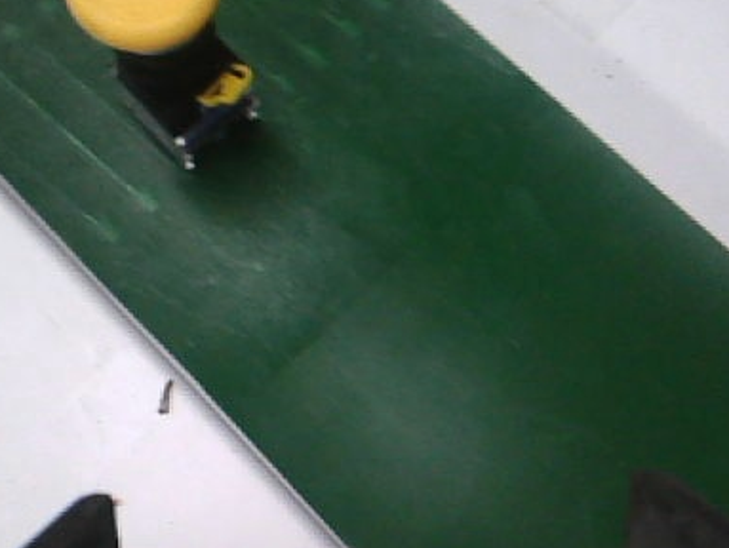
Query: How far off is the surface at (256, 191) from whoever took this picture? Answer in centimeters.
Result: 29.1 centimeters
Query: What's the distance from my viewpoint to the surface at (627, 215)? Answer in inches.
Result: 11.5 inches
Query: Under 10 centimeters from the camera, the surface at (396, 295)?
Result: no
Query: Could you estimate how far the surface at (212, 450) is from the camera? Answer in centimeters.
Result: 33.4 centimeters
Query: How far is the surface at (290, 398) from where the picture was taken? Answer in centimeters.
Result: 27.2 centimeters
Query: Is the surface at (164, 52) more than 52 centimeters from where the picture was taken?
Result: no
